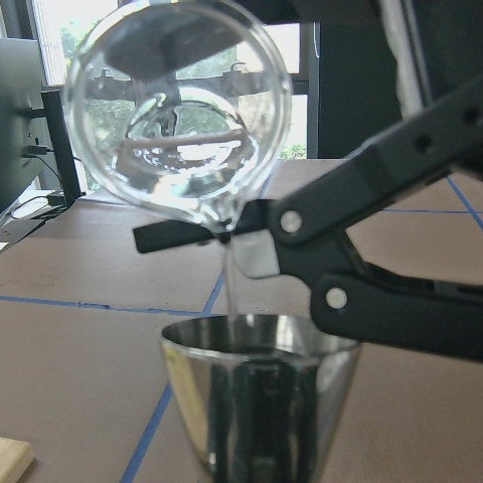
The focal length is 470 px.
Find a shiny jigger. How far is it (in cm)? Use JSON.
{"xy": [261, 381], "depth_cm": 12.9}
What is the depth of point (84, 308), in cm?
62.7
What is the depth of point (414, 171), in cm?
9.9
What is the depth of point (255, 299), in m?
0.622
